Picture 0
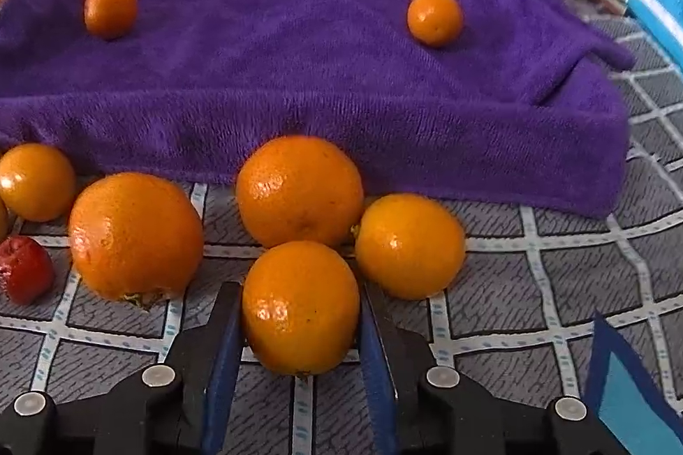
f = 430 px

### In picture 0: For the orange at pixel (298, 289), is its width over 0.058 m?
nope

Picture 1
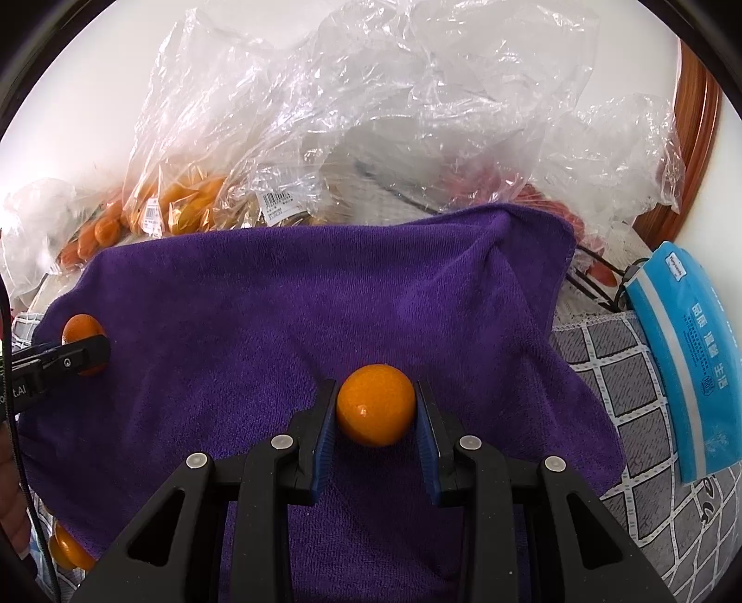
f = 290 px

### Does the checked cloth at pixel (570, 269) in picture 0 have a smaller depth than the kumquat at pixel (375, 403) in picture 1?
nope

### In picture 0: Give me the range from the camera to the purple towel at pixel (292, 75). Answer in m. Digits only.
0.205

